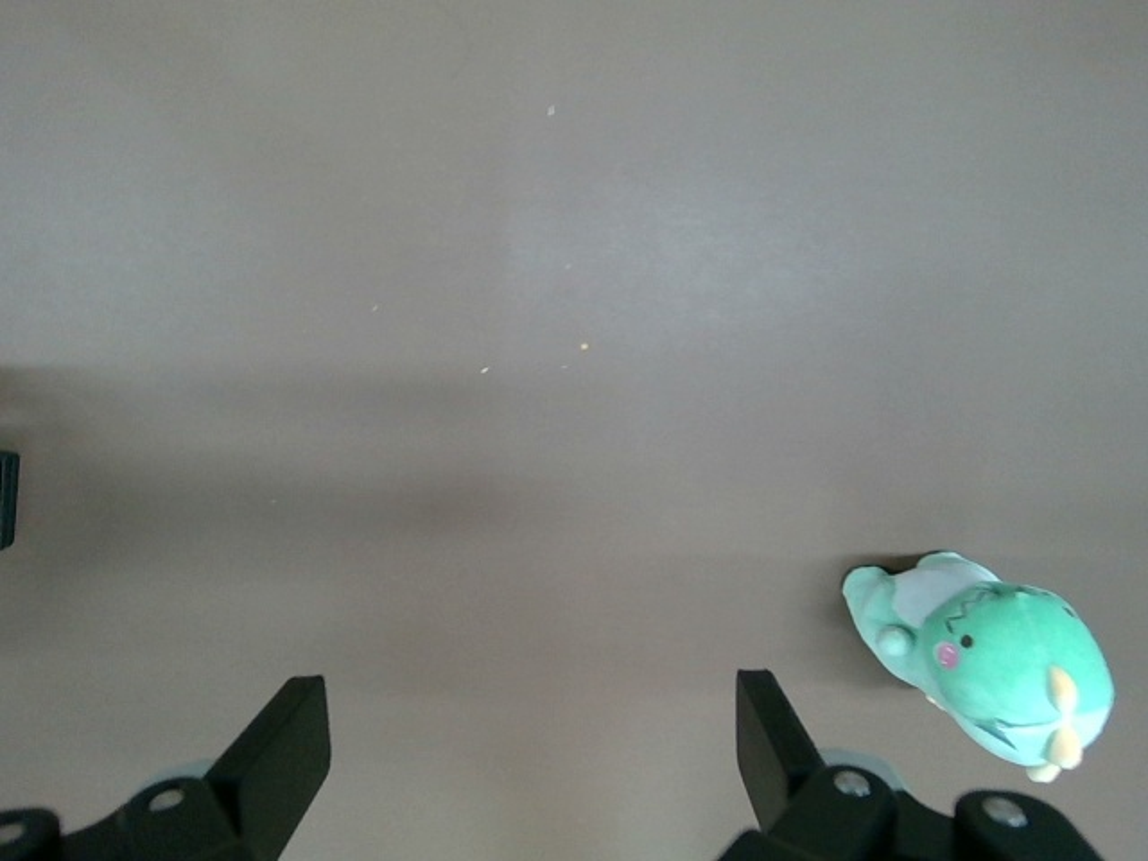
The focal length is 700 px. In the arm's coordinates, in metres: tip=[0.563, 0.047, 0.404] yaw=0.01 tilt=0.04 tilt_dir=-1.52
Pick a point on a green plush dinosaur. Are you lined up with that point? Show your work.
Green plush dinosaur: pixel (998, 653)
Spot straight below the gripper: (559, 429)
Offset right in the image ≈ 0.272 m
Offset up in the image ≈ -0.121 m
Image right, in the arm's axes = (cos(yaw), sin(yaw)) = (cos(0.01), sin(0.01)) = (1.000, 0.010)
Image up, in the arm's axes = (-sin(yaw), cos(yaw)) = (-0.010, 1.000)
Move = offset right * image right + offset up * image up = 0.272 * (1.000, 0.010) + (-0.121) * (-0.010, 1.000) = (0.273, -0.118) m
Goal = tip + move = (0.563, 0.047) + (0.273, -0.118) = (0.836, -0.071) m
Distance to move = sqrt(0.273^2 + (-0.118)^2) = 0.297 m
Lined up (within 0.02 m)? 0.297 >= 0.02, so no
